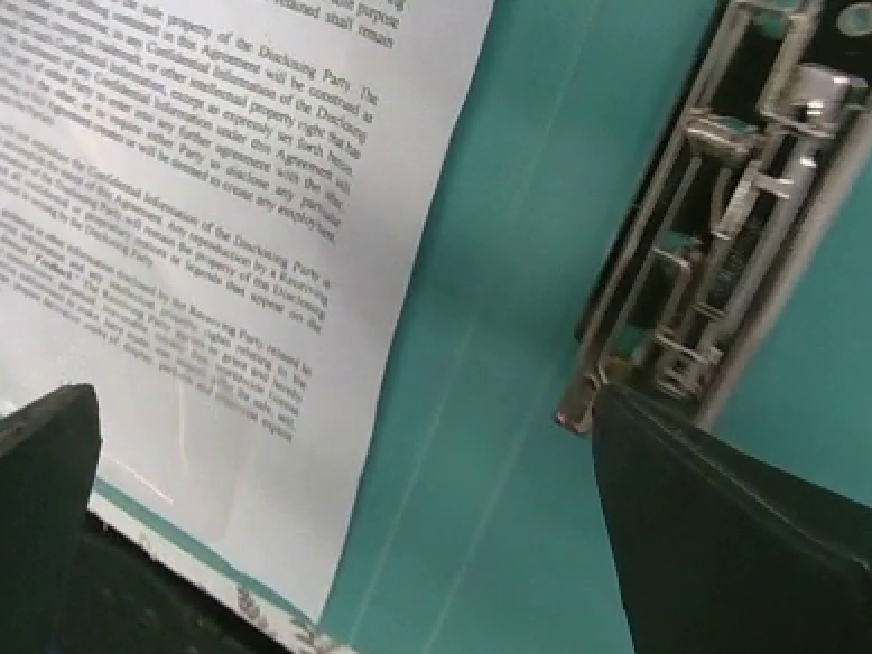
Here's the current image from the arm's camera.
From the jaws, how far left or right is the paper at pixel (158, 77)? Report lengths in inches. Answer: Left: 1.9 inches
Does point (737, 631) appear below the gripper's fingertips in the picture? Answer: Yes
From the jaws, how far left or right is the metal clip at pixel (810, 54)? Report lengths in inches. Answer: Right: 3.3 inches
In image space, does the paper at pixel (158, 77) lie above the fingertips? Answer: Yes
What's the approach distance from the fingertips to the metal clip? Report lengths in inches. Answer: 2.0 inches
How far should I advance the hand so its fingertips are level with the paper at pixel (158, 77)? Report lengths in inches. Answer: 4.1 inches
